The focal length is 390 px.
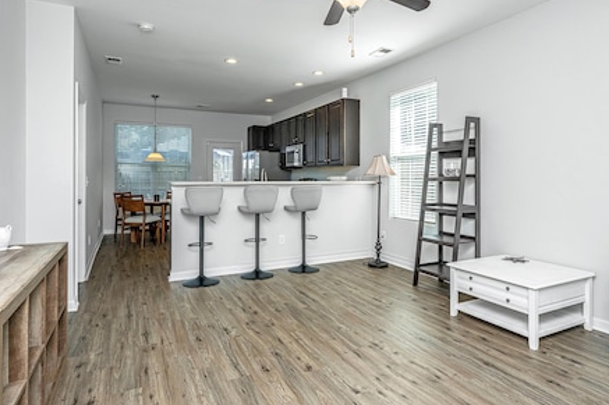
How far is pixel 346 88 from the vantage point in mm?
5995

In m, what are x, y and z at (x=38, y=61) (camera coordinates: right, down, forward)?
(-2.20, -1.17, 3.18)

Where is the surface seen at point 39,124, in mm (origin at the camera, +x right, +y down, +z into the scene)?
(-2185, -649, 3188)

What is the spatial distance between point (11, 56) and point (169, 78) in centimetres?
306

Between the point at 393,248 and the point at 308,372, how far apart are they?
10.0ft

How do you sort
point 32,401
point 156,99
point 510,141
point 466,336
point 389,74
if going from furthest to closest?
point 156,99 > point 389,74 > point 510,141 > point 466,336 > point 32,401

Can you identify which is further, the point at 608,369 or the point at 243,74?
the point at 243,74

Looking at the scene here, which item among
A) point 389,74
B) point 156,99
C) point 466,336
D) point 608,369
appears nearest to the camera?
point 608,369

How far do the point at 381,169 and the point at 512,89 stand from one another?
1.72 meters

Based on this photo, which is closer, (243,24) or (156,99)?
(243,24)

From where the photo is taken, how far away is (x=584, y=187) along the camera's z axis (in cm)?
298

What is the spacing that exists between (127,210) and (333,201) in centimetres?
379

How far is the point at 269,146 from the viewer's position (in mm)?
8377

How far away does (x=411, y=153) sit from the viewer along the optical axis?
15.6 feet

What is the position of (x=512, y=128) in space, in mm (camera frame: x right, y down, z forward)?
(1909, -683, 3521)

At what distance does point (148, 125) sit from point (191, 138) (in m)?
0.91

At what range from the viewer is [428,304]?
3.56m

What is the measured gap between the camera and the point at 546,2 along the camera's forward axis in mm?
3153

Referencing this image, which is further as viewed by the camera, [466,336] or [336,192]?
[336,192]

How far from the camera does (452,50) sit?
13.4ft

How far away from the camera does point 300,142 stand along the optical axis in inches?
272

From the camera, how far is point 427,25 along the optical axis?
3.63 m

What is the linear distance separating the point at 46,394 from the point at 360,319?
84.1 inches
